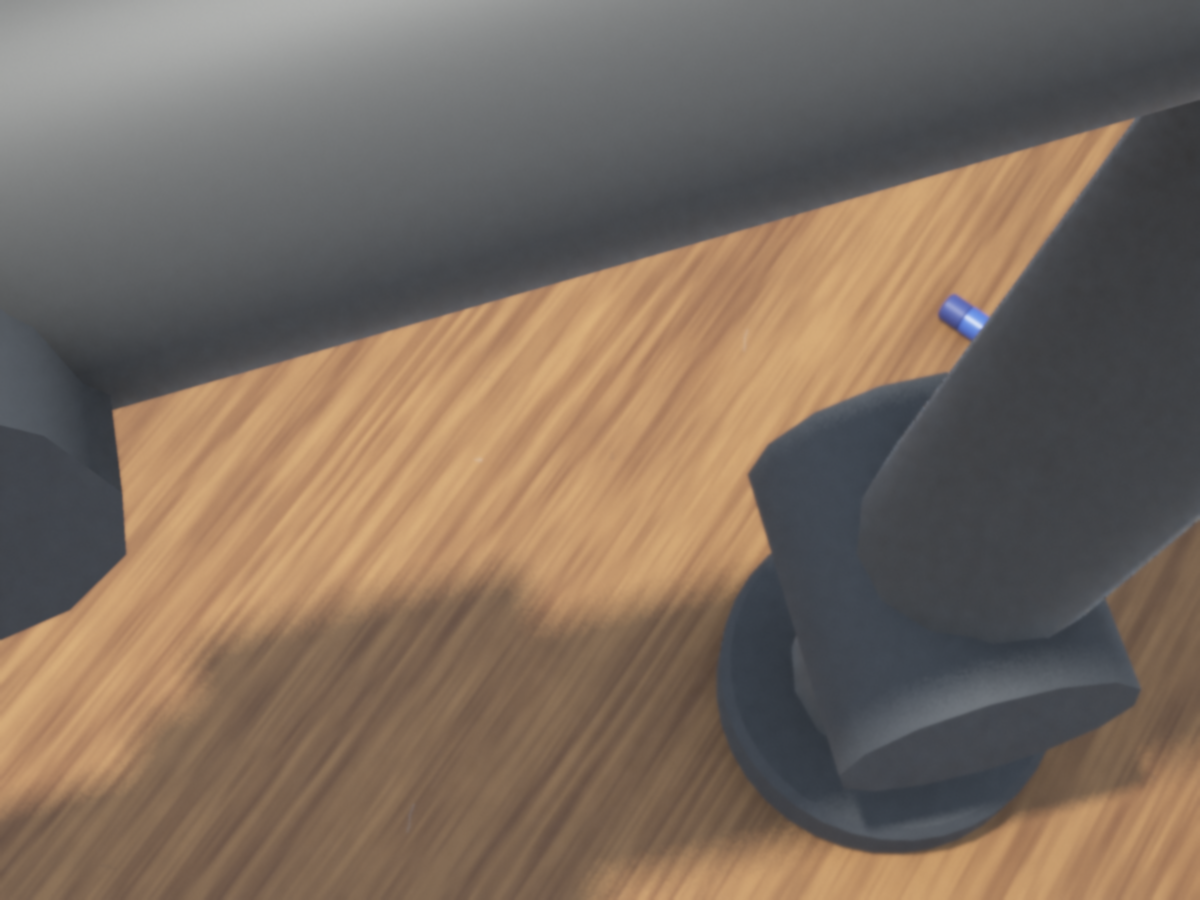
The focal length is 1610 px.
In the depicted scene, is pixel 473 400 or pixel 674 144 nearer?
pixel 674 144

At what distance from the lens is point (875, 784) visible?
23.18 inches

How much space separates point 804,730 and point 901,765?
100 mm

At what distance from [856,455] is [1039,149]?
345 mm

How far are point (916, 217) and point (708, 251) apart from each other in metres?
0.108

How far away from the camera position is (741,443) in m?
0.762

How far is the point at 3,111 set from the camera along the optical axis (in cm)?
23.2

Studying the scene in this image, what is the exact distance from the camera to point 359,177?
23.5 cm

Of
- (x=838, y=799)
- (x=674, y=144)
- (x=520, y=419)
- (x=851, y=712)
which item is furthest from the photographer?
(x=520, y=419)

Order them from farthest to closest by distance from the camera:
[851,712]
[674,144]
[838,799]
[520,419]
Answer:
[520,419], [838,799], [851,712], [674,144]

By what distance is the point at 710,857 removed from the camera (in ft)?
2.228

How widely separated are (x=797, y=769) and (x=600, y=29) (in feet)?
1.573

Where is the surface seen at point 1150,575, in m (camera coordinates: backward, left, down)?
(-0.733, -0.251, 0.057)

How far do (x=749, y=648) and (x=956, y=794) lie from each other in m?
0.103

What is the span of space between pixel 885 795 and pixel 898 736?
136 mm

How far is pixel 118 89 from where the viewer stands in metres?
0.231

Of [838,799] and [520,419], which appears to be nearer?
[838,799]

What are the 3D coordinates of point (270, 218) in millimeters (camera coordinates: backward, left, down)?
(-238, 49, -34)

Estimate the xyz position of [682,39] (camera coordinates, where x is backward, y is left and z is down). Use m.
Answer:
(-0.229, -0.012, -0.058)

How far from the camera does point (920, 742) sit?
542 mm

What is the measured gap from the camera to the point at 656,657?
0.717 meters

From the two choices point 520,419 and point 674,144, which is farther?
point 520,419

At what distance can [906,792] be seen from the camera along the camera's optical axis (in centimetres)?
65.6
